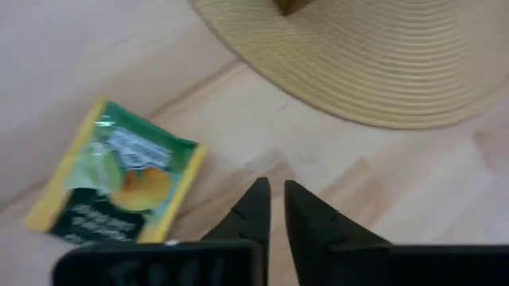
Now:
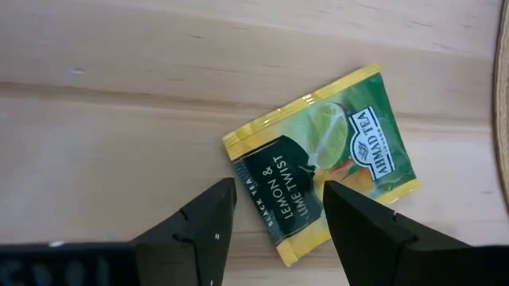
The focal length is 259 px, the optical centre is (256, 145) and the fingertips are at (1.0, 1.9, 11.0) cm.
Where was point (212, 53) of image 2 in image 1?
out of view
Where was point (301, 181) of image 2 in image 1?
[107, 210]
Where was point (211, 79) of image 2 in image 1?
out of view
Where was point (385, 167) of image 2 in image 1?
[161, 156]
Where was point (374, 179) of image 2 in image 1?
[162, 169]
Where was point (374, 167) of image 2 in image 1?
[154, 162]
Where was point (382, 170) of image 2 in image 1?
[163, 159]
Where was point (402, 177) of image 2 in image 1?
[186, 151]
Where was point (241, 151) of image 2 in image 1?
[44, 222]
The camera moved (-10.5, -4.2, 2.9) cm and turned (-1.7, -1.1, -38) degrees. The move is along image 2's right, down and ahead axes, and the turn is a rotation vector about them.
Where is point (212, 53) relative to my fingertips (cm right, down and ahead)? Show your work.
Same point in image 1: out of view, so can't triangulate
Depth ≈ 10.4 cm
Right of the camera = (x − centre x) × depth / focal length = (212 − 256) × 10.4 / 259 = -1.8 cm
Down from the camera = (y − centre y) × depth / focal length = (53 − 145) × 10.4 / 259 = -3.7 cm
From the fingertips = (right, down, depth) − fingertips = (-1.8, -3.7, 10.4) − (1.0, 1.9, 11.0) = (-2.8, -5.6, -0.6) cm
Would the fingertips close on that exact spot? no
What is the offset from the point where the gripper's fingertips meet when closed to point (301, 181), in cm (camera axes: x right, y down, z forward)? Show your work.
Same point in image 1: (107, 210)
Lens distortion: small
Without the rotation = (107, 210) rotated by (1.7, 1.1, 38) degrees = (108, 99)
Parallax in x = 108 − 301 = -193 px
Pixels from centre = 108 − 256 = -148 px
Depth = (focal length × move right − pixels from centre × move ahead) / parallax = (259 × (-10.5) − (-148) × 2.9) / (-193) = (-2719.5 − (-429.2)) / (-193) = -2290.3 / (-193) = 11.9 cm
Right of the camera = (x − centre x) × depth / focal length = (301 − 256) × 11.9 / 259 = 2.1 cm
Down from the camera = (y − centre y) × depth / focal length = (181 − 145) × 11.9 / 259 = 1.7 cm
From the fingertips = (right, down, depth) − fingertips = (2.1, 1.7, 11.9) − (1.0, 1.9, 11.0) = (1.1, -0.2, 0.9) cm
Would the fingertips close on that exact spot? maybe
